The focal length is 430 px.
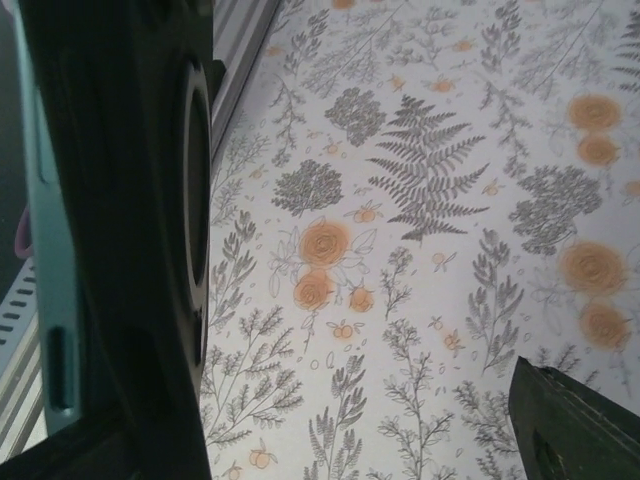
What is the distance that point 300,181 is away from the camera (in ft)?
1.25

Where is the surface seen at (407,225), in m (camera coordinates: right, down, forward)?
(0.070, -0.011, 0.337)

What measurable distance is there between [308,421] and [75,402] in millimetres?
233

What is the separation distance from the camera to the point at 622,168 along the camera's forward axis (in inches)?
12.50

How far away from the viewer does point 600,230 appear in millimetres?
298

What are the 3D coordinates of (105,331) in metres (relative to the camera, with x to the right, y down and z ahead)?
(-0.032, 0.014, 0.065)

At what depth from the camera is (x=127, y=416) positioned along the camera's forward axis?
76 millimetres

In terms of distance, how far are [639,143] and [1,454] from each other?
53.6 centimetres

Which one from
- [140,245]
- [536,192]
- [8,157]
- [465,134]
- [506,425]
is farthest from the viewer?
[8,157]

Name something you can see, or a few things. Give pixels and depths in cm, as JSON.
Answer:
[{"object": "slab", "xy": [116, 231], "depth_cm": 6.1}]

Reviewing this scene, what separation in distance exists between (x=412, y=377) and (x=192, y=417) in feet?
0.75

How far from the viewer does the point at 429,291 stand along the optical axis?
1.008 feet

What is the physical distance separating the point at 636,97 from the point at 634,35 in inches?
3.07

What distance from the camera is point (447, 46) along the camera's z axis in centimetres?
42.2

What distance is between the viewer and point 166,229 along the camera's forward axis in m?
0.07

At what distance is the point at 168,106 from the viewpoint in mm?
67

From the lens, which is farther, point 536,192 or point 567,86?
point 567,86

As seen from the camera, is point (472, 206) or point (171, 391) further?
point (472, 206)
